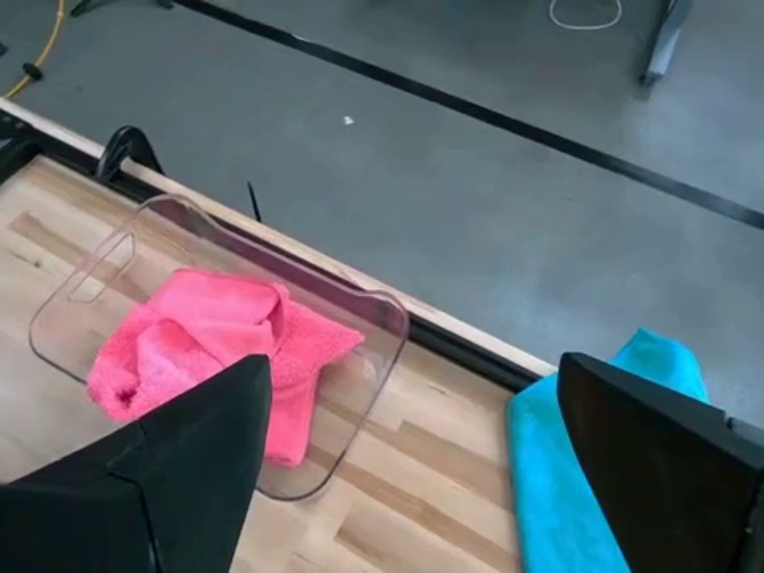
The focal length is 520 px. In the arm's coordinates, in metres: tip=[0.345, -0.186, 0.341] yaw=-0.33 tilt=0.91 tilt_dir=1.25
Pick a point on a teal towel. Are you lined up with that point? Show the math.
Teal towel: pixel (565, 538)
Where the gripper would land if lowered straight down: (385, 542)
Offset right in the image ≈ 0.143 m
Offset up in the image ≈ 0.003 m
Image right, in the arm's axes = (cos(yaw), sin(yaw)) = (cos(-0.33), sin(-0.33)) = (0.946, -0.324)
Image up, in the arm's axes = (-sin(yaw), cos(yaw)) = (0.324, 0.946)
Move = offset right × image right + offset up × image up = 0.143 × (0.946, -0.324) + 0.003 × (0.324, 0.946) = (0.136, -0.043) m
Goal = tip + move = (0.345, -0.186) + (0.136, -0.043) = (0.481, -0.229) m
Length of the move = √(0.136² + (-0.043)²) = 0.143 m
Lined up (within 0.02 m)? 0.143 ≥ 0.02, so no
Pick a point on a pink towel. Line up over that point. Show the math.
Pink towel: pixel (215, 317)
Where the gripper would land if lowered straight down: (385, 542)
Offset right in the image ≈ -0.142 m
Offset up in the image ≈ 0.162 m
Image right, in the arm's axes = (cos(yaw), sin(yaw)) = (cos(-0.33), sin(-0.33)) = (0.946, -0.324)
Image up, in the arm's axes = (-sin(yaw), cos(yaw)) = (0.324, 0.946)
Move = offset right × image right + offset up × image up = -0.142 × (0.946, -0.324) + 0.162 × (0.324, 0.946) = (-0.082, 0.199) m
Goal = tip + move = (0.345, -0.186) + (-0.082, 0.199) = (0.263, 0.013) m
Length of the move = √((-0.082)² + 0.199²) = 0.215 m
Already lined up (within 0.02 m)? 0.215 ≥ 0.02, so no
